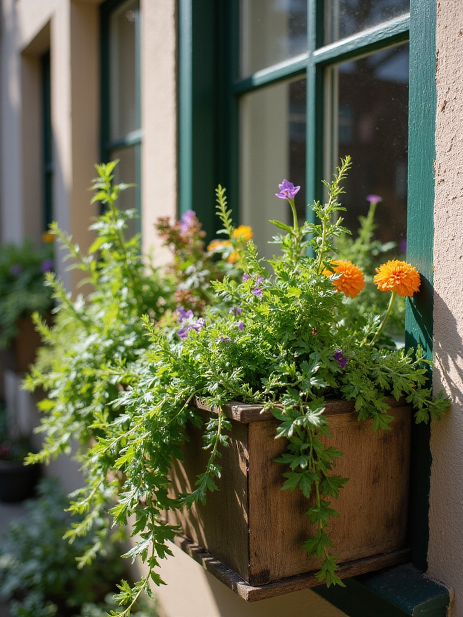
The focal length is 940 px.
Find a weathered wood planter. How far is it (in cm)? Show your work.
Location: (278, 519)
Edges: (172, 522), (407, 480)
Apparent size = √((407 - 172)² + (522 - 480)²) = 239 px
True size ≈ 30.6 cm
Depth = focal length · true size / apparent size = 940 · 30.6 / 239 = 120.4 cm
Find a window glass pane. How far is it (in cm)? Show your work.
Location: (375, 137)
Edges: (371, 55), (380, 238)
Apparent size = √((380 - 371)² + (238 - 55)²) = 183 px
True size ≈ 29.3 cm
Depth = focal length · true size / apparent size = 940 · 29.3 / 183 = 150.5 cm
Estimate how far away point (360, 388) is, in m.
1.177
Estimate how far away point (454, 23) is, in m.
1.191
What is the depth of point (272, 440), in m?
1.151
